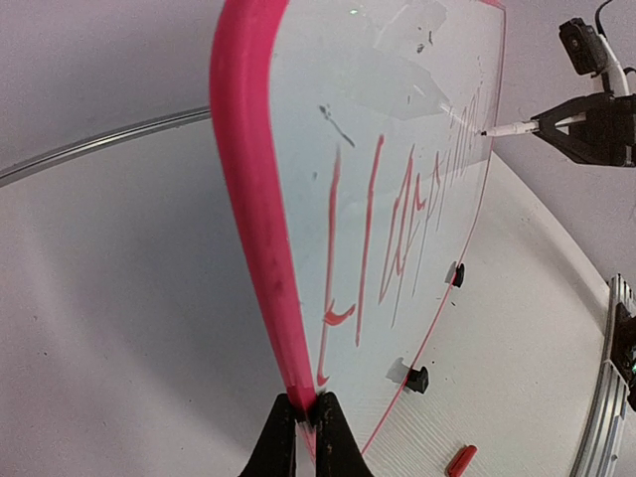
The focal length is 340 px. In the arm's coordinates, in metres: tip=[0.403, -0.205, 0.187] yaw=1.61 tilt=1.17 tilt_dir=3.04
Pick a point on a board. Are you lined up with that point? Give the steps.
Board: pixel (352, 108)
Spot straight below the gripper: (310, 403)
Error right in the image ≈ -0.018 m, ignoring height (the point only appears right of the landing spot because of the viewpoint)
Error up in the image ≈ 0.028 m
Image right, in the arm's axes = (cos(yaw), sin(yaw)) = (cos(1.61), sin(1.61)) = (-0.039, 0.999)
Image up, in the arm's axes = (-sin(yaw), cos(yaw)) = (-0.999, -0.039)
Move = error right · image right + error up · image up = -0.018 · (-0.039, 0.999) + 0.028 · (-0.999, -0.039) = (-0.027, -0.019) m
Goal = tip + move = (0.403, -0.205) + (-0.027, -0.019) = (0.376, -0.224) m
Length of the move = √((-0.027)² + (-0.019)²) = 0.033 m
Lined up (within 0.02 m)? 0.033 ≥ 0.02, so no
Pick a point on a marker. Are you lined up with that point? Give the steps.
Marker: pixel (527, 126)
Spot straight below the gripper: (310, 403)
Error right in the image ≈ 0.182 m
Error up in the image ≈ 0.200 m
Image right, in the arm's axes = (cos(yaw), sin(yaw)) = (cos(1.61), sin(1.61)) = (-0.039, 0.999)
Image up, in the arm's axes = (-sin(yaw), cos(yaw)) = (-0.999, -0.039)
Move = error right · image right + error up · image up = 0.182 · (-0.039, 0.999) + 0.200 · (-0.999, -0.039) = (-0.207, 0.174) m
Goal = tip + move = (0.403, -0.205) + (-0.207, 0.174) = (0.196, -0.031) m
Length of the move = √((-0.207)² + 0.174²) = 0.270 m
Lined up (within 0.02 m)? 0.270 ≥ 0.02, so no
